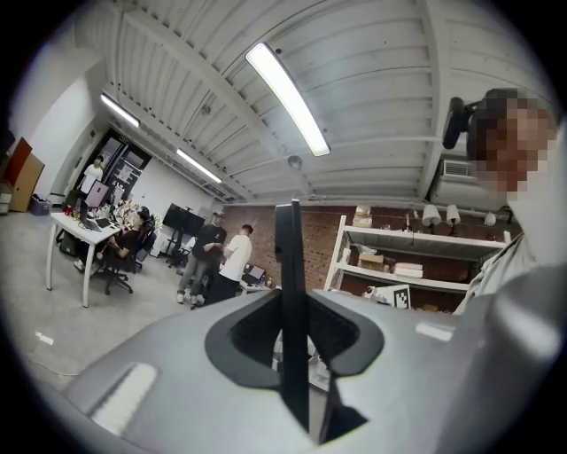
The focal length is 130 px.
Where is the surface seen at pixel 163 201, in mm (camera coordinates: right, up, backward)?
(-3823, 728, -3249)

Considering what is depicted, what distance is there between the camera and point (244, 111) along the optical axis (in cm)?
132.1

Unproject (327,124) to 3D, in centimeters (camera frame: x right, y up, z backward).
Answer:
(48.9, 122.0, -136.2)

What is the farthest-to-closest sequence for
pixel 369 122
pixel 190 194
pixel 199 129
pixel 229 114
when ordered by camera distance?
1. pixel 190 194
2. pixel 199 129
3. pixel 229 114
4. pixel 369 122

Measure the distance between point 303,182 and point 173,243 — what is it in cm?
440.4

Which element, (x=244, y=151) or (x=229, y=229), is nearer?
(x=244, y=151)

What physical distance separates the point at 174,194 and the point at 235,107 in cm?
374.6

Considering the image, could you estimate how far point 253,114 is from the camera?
143.8cm

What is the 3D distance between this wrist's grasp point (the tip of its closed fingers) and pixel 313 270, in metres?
2.19

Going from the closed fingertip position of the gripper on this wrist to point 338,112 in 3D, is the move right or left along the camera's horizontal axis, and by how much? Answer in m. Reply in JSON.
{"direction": "right", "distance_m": 0.566}

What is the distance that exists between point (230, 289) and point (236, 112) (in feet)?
7.51

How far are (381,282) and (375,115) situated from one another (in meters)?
2.01

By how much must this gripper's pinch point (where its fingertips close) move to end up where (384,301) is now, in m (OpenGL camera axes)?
(0.208, -0.118, -0.126)

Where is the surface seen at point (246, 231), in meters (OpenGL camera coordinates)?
(-0.637, -0.106, -2.070)

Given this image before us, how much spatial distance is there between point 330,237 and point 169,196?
4.71 metres

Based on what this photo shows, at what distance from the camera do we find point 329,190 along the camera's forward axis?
2.63 m

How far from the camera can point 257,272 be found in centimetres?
239.8

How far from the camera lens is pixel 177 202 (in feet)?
11.80

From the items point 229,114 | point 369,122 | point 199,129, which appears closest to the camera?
point 369,122

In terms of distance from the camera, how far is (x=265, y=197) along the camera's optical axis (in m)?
3.97

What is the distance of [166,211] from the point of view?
3.35 meters

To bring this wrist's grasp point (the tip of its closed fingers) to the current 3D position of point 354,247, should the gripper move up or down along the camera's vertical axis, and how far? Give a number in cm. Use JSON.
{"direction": "down", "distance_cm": 30.0}

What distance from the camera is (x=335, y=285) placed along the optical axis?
178.9 cm

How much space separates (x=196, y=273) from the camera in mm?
2016

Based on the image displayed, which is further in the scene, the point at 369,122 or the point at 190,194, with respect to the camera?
the point at 190,194

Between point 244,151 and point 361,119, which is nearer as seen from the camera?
point 361,119

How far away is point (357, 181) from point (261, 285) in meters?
2.48
